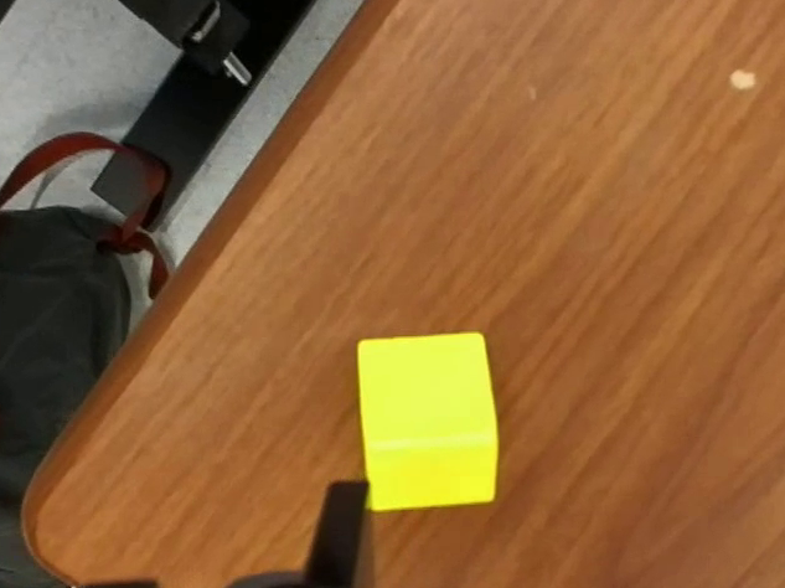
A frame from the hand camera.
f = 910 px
Prompt: How broad is the block in mm? Just the number.
Response: 29

Prompt: Need depth of the block from the camera. (Unit: mm) Just the number.
Response: 197

